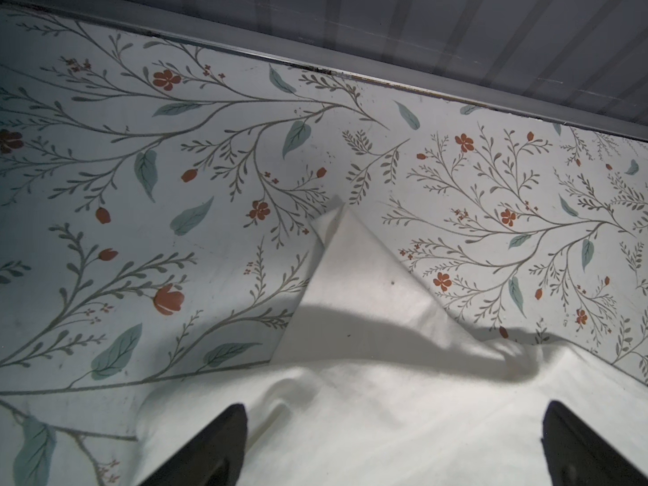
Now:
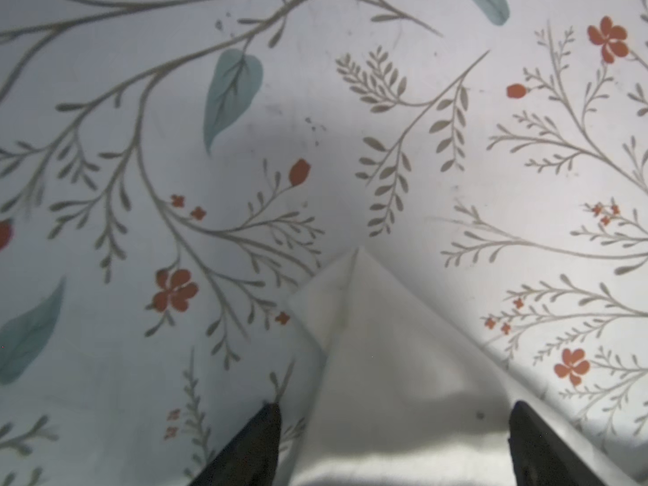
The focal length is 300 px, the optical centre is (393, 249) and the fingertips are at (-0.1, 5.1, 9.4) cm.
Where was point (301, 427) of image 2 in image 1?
[306, 282]
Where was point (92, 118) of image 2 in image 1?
[237, 136]
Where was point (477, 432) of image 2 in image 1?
[392, 294]
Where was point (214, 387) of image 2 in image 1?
[270, 255]
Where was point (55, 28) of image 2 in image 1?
[230, 102]
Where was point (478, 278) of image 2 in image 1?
[398, 231]
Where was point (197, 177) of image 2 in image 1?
[277, 166]
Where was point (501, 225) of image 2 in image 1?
[410, 210]
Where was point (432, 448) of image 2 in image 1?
[370, 296]
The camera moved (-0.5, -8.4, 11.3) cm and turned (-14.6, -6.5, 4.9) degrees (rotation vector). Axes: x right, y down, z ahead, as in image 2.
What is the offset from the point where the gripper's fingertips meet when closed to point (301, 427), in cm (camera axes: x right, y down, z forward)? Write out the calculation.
Match in image 1: (306, 282)
Lens distortion: small
Corrected for the turn = (306, 282) rotated by (14.6, 6.5, -4.9) degrees = (342, 211)
Parallax in y = 211 - 427 = -216 px
Pixels from centre = 211 - 249 = -38 px
Depth = (focal length × move down - pixels from centre × move ahead) / parallax = (300 × (-8.4) - (-38) × 11.3) / (-216) = (-2520 - (-429.4)) / (-216) = -2090.6 / (-216) = 9.7 cm
Right of the camera ≈ -3.0 cm
Down from the camera ≈ 5.4 cm
From the fingertips = (right, down, depth) - fingertips = (-3.0, 5.4, 9.7) - (-0.1, 5.1, 9.4) = (-2.9, 0.3, 0.3) cm
Between the fingers? maybe
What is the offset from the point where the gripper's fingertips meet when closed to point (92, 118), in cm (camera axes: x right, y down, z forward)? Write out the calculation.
Match in image 1: (237, 136)
Lens distortion: small
Corrected for the turn = (237, 136) rotated by (14.6, 6.5, -4.9) degrees = (248, 61)
Parallax in x = 248 - 92 = 156 px
Pixels from centre = 248 - 393 = -145 px
Depth = (focal length × move right - pixels from centre × move ahead) / parallax = (300 × (-0.5) - (-145) × 11.3) / 156 = (-150 - (-1638.5)) / 156 = 1488.5 / 156 = 9.5 cm
Right of the camera ≈ -9.5 cm
Down from the camera ≈ -3.9 cm
From the fingertips = (right, down, depth) - fingertips = (-9.5, -3.9, 9.5) - (-0.1, 5.1, 9.4) = (-9.4, -9.0, 0.1) cm
Between the fingers? no
